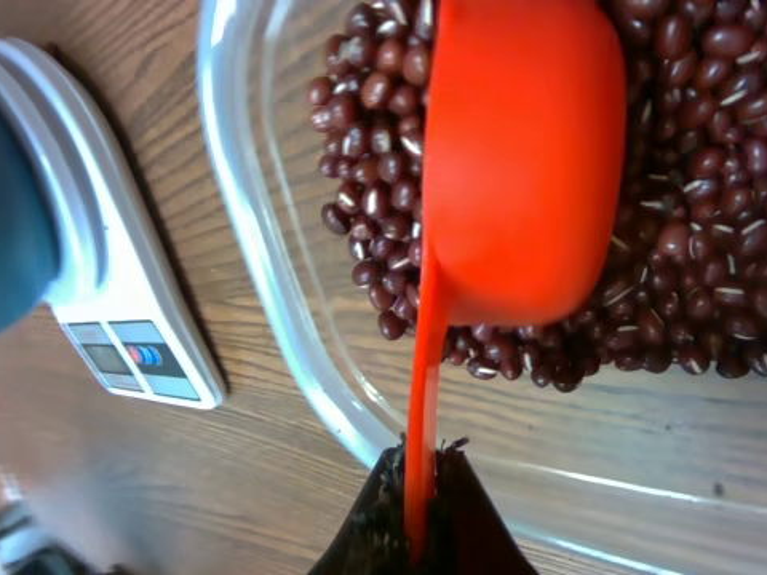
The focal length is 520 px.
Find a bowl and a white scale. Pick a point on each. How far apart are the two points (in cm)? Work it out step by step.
Bowl: at (673, 471), depth ≈ 15.8 cm
White scale: at (115, 302), depth ≈ 29.4 cm
Offset in the image plane ≈ 26.0 cm
Depth offset = 29.4 - 15.8 = 13.6 cm
Distance = √(offset in the image plane² + depth offset²) = √(26.0² + 13.6²) = 29.3 cm
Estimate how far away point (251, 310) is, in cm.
25.9
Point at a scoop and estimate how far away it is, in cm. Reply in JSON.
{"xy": [528, 77], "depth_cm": 8.8}
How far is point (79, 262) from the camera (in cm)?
26.8
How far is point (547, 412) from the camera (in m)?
0.178
